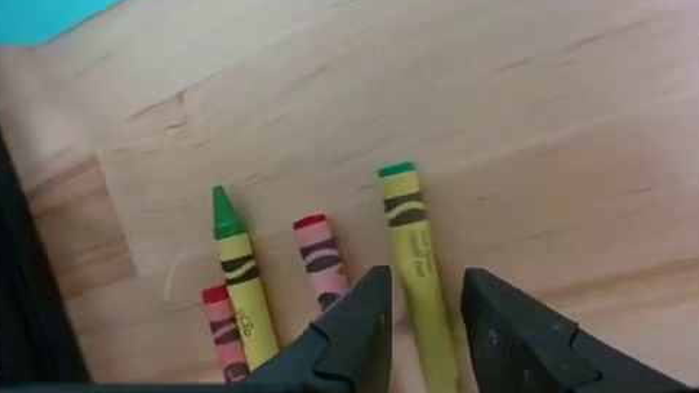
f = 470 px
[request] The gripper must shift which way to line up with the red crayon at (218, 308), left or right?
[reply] left
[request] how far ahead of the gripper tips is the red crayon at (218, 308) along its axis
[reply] 1.1 cm
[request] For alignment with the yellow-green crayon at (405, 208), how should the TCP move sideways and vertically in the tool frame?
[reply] left 0.6 cm, up 1.9 cm
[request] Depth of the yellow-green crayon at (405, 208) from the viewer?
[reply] 10.6 cm
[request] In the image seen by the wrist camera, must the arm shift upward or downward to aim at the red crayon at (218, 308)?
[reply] down
